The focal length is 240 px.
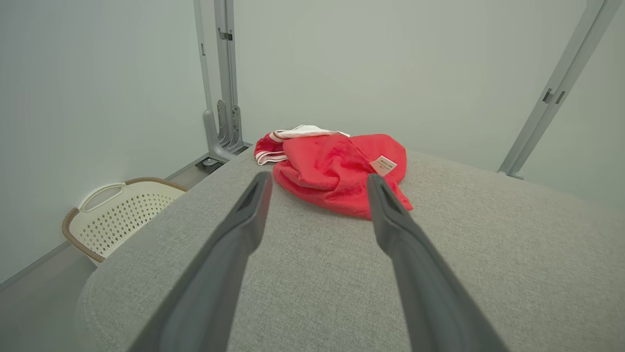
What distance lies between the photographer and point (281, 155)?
1.297 ft

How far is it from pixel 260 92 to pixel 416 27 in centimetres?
53.3

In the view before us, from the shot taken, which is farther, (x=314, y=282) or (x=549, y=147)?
(x=549, y=147)

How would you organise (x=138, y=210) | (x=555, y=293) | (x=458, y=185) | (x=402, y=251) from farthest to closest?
(x=138, y=210) > (x=458, y=185) > (x=555, y=293) > (x=402, y=251)

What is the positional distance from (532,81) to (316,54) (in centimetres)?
58.7

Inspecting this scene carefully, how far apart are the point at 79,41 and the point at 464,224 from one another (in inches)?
28.93

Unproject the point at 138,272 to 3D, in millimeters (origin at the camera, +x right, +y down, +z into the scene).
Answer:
(-172, 105, 233)

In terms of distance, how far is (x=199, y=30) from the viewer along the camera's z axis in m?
0.702

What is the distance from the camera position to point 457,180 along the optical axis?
15.34 inches

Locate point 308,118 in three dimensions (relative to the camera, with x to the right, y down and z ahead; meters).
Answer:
(-0.008, -0.174, 0.854)

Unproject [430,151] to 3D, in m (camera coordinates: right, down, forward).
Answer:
(0.385, -0.050, 0.760)

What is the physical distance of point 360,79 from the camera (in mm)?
731

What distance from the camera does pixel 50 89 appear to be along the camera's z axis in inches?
16.61

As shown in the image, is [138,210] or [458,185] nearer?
[458,185]

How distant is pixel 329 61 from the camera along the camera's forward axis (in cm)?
73.7

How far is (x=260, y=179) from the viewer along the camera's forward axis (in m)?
0.095

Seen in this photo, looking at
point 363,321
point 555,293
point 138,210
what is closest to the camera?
point 363,321

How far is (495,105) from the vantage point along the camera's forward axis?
63.9cm

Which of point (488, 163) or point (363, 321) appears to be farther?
point (488, 163)

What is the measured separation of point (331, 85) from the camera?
77.0cm

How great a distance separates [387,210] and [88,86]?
0.657 metres

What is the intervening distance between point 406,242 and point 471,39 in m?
0.730

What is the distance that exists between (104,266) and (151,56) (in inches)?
21.69
